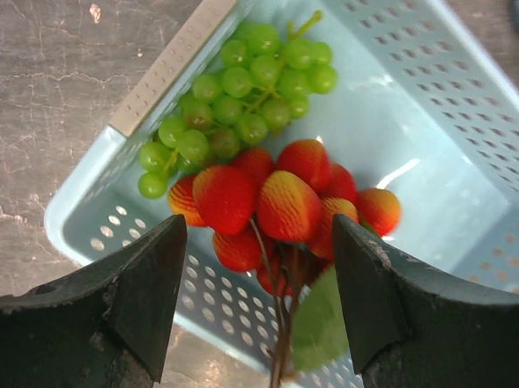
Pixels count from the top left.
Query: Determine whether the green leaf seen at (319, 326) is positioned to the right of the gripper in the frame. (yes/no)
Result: yes
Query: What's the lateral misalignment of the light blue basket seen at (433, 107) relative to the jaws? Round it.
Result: 13 centimetres right
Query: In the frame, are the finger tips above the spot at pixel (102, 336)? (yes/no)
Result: yes
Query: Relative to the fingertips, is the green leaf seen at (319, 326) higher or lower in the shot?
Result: lower
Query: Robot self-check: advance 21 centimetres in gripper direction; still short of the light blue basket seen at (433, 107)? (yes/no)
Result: no
